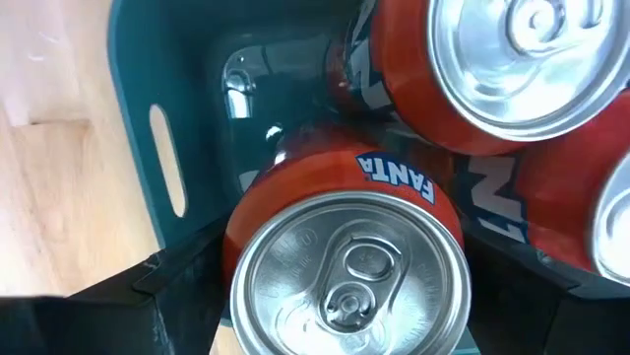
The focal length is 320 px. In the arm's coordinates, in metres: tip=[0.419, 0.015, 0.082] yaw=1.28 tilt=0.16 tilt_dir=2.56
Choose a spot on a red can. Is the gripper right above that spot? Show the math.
Red can: pixel (350, 265)
Going straight down, the gripper lands at: (345, 231)
Gap right in the picture ≈ -0.004 m
Gap up in the picture ≈ 0.006 m (measured parallel to the ground, though from here the point appears below the landing spot)
Picture right, in the arm's axes = (cos(yaw), sin(yaw)) = (cos(1.28), sin(1.28)) = (0.287, 0.958)
Picture up, in the arm's axes = (-sin(yaw), cos(yaw)) = (-0.958, 0.287)
Move = gap right * picture right + gap up * picture up = -0.004 * (0.287, 0.958) + 0.006 * (-0.958, 0.287) = (-0.007, -0.002) m
Target = tip + move = (0.419, 0.015) + (-0.007, -0.002) = (0.412, 0.013) m
Length of the move = sqrt((-0.007)^2 + (-0.002)^2) = 0.007 m
Lined up (within 0.02 m)? 0.007 < 0.02, so yes
